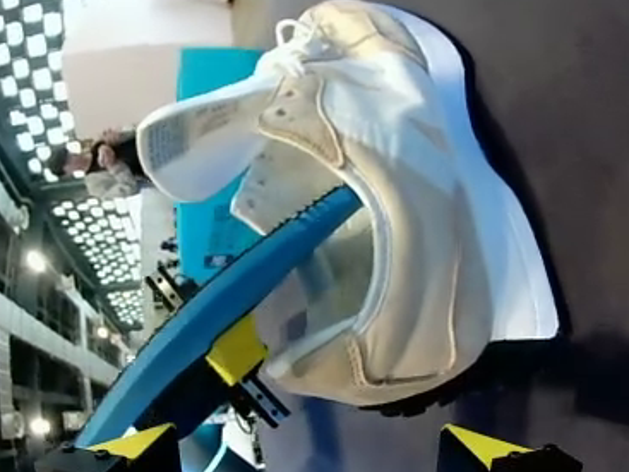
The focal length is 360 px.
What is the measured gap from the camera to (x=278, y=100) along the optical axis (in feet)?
0.492

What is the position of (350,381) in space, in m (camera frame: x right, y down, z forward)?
(0.013, 0.050, 0.117)

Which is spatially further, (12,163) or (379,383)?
(12,163)

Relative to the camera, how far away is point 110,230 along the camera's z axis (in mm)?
6804

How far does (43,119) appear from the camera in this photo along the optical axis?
5.041 meters

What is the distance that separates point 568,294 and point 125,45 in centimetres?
561.4

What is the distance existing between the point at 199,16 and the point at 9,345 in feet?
21.105

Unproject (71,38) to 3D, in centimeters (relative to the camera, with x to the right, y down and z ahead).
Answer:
(-340.5, -305.7, 376.7)

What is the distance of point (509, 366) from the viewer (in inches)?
6.28

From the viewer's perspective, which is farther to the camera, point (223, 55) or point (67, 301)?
point (67, 301)

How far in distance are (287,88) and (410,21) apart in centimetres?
10.5

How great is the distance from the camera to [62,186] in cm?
617.2

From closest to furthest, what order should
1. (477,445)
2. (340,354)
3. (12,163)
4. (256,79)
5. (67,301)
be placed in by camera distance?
(477,445) < (340,354) < (256,79) < (12,163) < (67,301)

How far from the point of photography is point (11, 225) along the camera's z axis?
5426 millimetres

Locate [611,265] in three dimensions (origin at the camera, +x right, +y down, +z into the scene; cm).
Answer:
(12.1, 0.5, 11.0)

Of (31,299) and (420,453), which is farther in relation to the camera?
(31,299)

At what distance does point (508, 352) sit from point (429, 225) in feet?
0.315

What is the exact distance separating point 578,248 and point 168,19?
18.512ft

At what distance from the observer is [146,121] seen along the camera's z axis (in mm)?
141

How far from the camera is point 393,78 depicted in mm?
167

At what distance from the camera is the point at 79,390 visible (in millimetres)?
6129

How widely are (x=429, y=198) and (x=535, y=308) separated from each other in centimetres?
6.7

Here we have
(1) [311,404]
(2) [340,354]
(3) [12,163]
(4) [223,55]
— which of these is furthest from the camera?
(3) [12,163]
